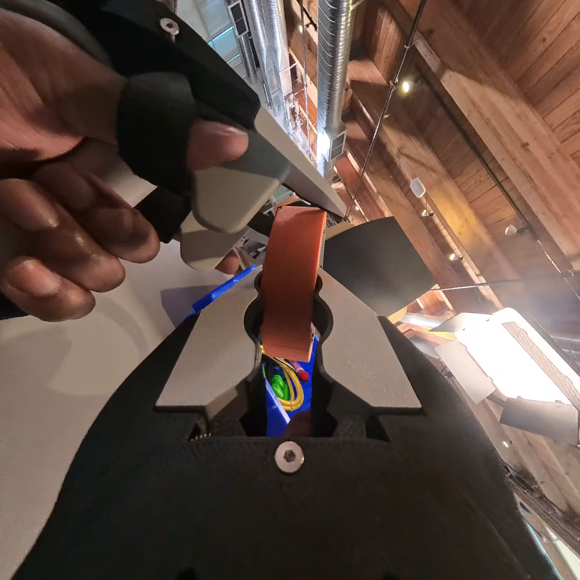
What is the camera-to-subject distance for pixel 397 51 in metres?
3.001

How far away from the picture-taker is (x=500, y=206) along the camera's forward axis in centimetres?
287.9

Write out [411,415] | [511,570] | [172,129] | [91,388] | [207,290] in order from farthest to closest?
[207,290]
[91,388]
[172,129]
[411,415]
[511,570]

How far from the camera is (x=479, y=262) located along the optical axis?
3234 mm

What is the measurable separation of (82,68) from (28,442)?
15.2 centimetres

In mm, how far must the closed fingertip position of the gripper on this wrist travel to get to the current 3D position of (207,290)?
272

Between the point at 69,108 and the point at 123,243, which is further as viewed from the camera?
the point at 123,243

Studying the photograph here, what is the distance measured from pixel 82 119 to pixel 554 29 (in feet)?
10.240

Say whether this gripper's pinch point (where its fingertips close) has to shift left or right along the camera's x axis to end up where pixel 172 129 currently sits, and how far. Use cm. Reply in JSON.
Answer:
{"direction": "left", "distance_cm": 4.0}

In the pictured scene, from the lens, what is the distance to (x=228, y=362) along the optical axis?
75mm

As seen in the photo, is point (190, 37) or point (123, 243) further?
point (123, 243)

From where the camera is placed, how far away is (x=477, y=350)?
68.2cm

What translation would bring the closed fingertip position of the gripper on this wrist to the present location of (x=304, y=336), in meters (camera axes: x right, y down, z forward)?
(0.008, 0.038, -0.032)

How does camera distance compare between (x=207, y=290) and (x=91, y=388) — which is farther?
(x=207, y=290)

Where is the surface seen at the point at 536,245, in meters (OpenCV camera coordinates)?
(2.761, -0.498, 2.721)

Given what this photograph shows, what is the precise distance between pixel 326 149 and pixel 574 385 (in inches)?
196.09

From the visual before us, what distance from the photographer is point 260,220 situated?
17.3 centimetres

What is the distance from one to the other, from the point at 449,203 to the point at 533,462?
534.2 cm

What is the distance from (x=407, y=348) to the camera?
0.269ft

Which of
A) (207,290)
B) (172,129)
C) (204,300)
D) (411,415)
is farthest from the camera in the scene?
(207,290)

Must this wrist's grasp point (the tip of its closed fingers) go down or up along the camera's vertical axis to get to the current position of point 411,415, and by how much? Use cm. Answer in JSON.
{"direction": "down", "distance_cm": 4.7}

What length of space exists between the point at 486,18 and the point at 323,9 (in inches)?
58.91

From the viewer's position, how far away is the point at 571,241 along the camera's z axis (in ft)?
6.581

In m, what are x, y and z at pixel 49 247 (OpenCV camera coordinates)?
(-0.094, -0.017, 0.095)

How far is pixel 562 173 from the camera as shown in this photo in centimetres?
202.8

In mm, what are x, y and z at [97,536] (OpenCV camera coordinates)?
(-32, 41, 40)

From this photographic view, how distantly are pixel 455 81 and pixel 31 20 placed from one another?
3165 millimetres
